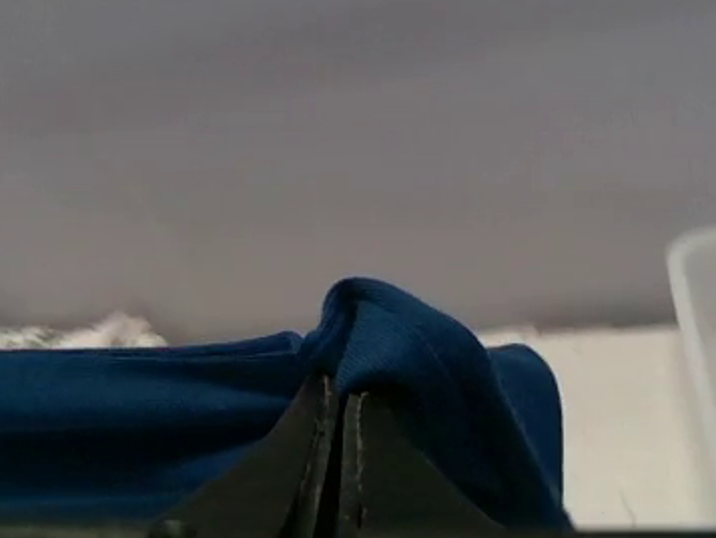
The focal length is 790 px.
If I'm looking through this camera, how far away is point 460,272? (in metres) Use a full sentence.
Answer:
The camera's distance to point 460,272 comes out to 0.833 m.
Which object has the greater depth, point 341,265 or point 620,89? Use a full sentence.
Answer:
Of point 341,265 and point 620,89, the camera is farther from point 341,265.
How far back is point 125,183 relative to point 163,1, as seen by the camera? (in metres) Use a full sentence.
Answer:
Relative to the camera, point 125,183 is deeper than point 163,1 by 0.145 m.
